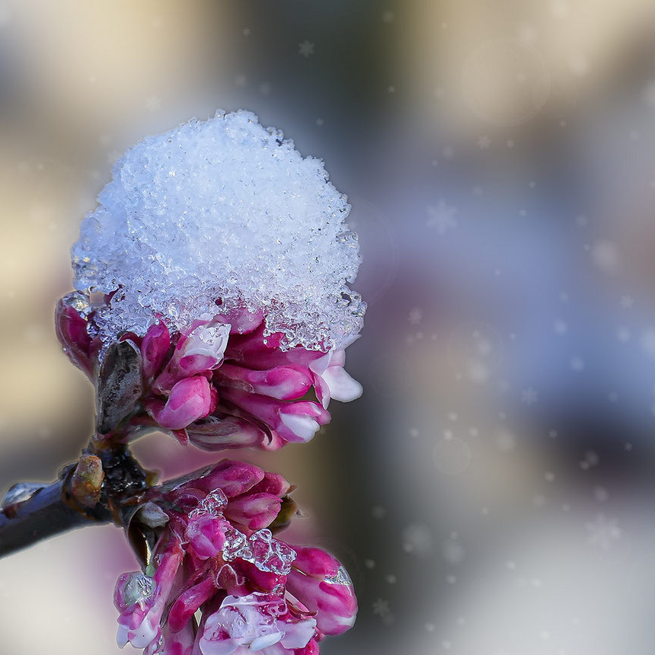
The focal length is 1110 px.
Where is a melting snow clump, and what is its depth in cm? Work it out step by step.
Pixel: (221, 236)
Edges: (81, 225), (357, 250)
Apparent span = sqrt((357 - 81)**2 + (250 - 225)**2) = 277 px
Real span ~ 2.7 cm
Depth = focal length * real span / apparent span = 1110 * 2.7 / 277 = 10.8 cm
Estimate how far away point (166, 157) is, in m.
0.11
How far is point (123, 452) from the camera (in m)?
0.11
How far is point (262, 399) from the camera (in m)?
0.11
